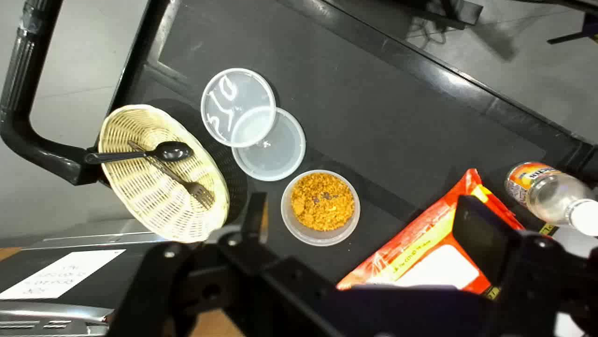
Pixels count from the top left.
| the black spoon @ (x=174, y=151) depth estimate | 54.8 cm |
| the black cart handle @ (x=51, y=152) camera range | 51.6 cm |
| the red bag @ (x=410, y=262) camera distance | 49.5 cm |
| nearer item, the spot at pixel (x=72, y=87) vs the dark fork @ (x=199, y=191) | The dark fork @ (x=199, y=191) |
